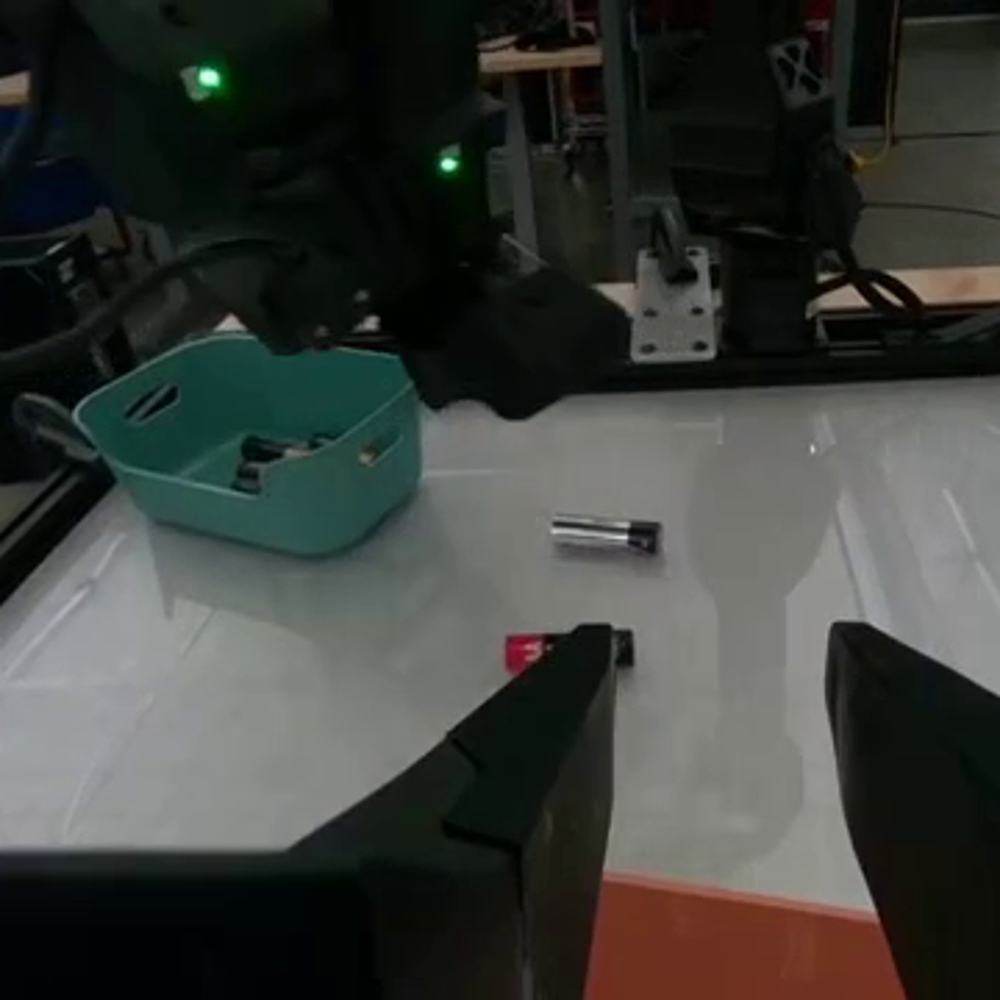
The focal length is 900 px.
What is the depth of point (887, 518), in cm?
40.8
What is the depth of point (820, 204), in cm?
46.7
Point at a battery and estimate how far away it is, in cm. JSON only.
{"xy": [579, 529], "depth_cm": 40.5}
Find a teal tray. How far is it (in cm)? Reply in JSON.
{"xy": [220, 390], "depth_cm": 49.4}
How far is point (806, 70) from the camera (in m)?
0.447
